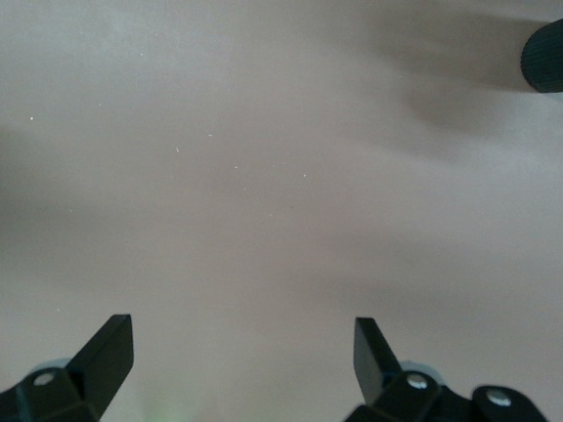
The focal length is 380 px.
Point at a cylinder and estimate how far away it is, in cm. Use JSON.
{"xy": [555, 51], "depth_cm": 45.1}
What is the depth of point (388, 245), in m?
0.583
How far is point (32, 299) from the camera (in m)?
0.606
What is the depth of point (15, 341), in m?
0.621
